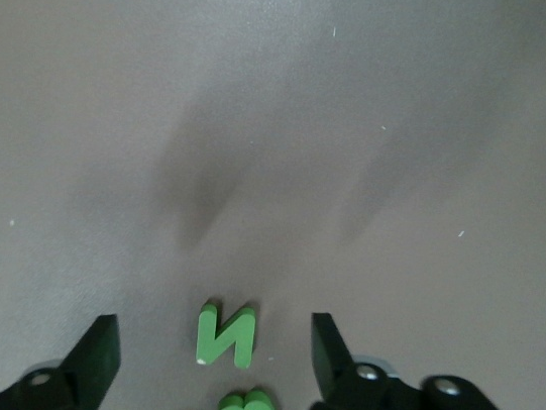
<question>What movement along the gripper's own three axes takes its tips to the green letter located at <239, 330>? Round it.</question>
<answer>right by 1 cm, down by 2 cm, forward by 4 cm</answer>
